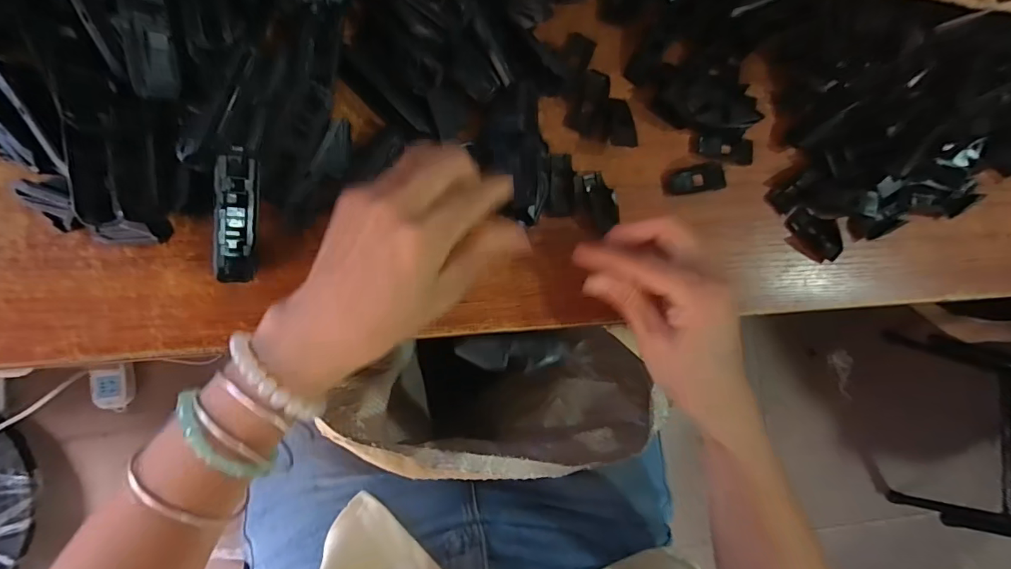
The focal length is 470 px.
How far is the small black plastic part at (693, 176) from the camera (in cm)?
32.7
